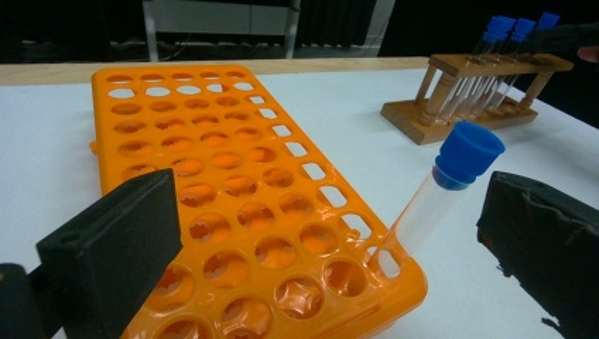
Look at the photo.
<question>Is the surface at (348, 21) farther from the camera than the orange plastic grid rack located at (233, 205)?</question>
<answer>Yes.</answer>
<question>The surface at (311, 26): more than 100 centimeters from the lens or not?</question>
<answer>Yes.</answer>
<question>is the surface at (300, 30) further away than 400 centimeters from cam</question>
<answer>No.</answer>
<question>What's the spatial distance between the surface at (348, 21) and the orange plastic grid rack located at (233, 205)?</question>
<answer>Around 262.9 centimeters.</answer>
